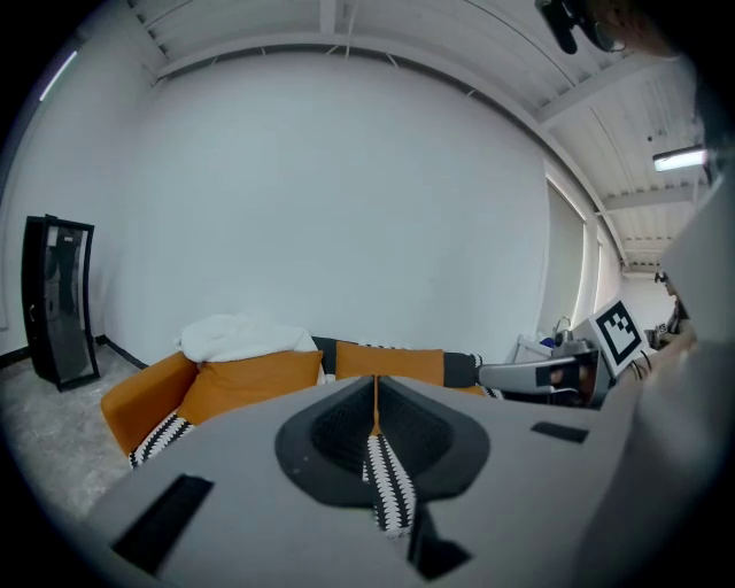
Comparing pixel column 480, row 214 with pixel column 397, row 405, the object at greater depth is pixel column 480, row 214.
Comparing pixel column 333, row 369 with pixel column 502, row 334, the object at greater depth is pixel column 502, row 334.
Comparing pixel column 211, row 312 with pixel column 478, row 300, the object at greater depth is pixel column 478, row 300.
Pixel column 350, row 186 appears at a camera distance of 79.3 cm.
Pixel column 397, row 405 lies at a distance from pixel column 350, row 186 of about 93.1 cm.
